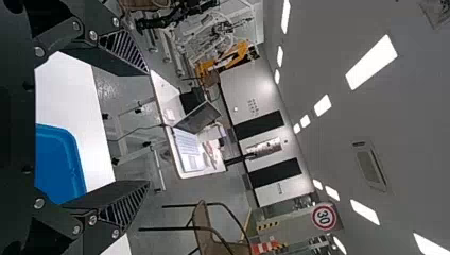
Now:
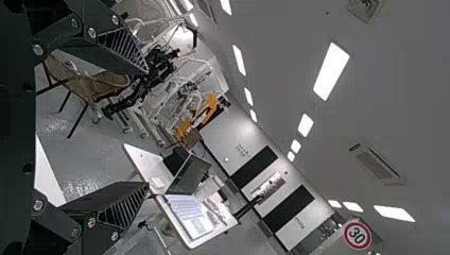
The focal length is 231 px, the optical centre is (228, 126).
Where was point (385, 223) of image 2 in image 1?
[353, 217]
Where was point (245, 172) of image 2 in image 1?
[249, 127]
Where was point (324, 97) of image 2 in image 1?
[352, 86]
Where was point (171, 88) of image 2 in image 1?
[207, 21]
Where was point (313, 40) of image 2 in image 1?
[368, 24]
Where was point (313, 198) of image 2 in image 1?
[301, 172]
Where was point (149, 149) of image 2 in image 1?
[168, 78]
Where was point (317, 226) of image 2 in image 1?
[294, 197]
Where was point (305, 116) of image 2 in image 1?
[325, 97]
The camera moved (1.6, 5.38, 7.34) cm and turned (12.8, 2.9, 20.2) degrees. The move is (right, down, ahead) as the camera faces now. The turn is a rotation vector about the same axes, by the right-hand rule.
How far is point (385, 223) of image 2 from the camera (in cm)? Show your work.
Match in image 1: (353, 217)
Lens distortion: small
With the camera's turn undone = (353, 217) rotated by (-12.8, -2.9, -20.2) degrees = (384, 225)
Parallax in y = 225 − 223 = 2 px, too small to triangulate
Estimated depth ≈ 528.0 cm
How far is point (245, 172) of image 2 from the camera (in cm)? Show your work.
Match in image 1: (249, 127)
Lens distortion: small
With the camera's turn undone = (249, 127) rotated by (-12.8, -2.9, -20.2) degrees = (246, 173)
Parallax in x = 246 − 245 = 1 px, too small to triangulate
Estimated depth ≈ 870.2 cm
